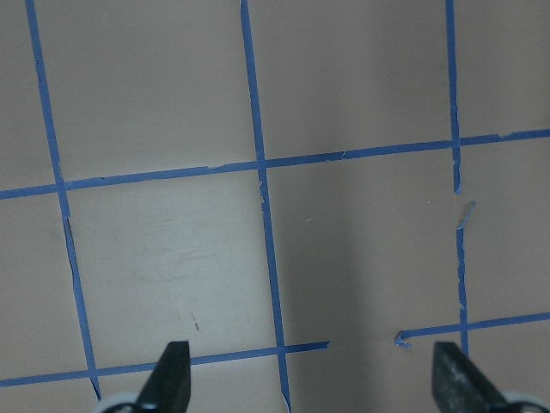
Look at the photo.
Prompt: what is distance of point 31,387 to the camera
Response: about 510 millimeters

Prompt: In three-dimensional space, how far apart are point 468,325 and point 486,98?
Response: about 294 millimeters

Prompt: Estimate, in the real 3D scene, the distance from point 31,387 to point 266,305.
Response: about 322 millimeters

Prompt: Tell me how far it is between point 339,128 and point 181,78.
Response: about 197 millimeters

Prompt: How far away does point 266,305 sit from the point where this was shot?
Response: about 511 millimeters

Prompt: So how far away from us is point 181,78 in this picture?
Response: about 470 millimeters

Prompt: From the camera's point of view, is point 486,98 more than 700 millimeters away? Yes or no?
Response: no

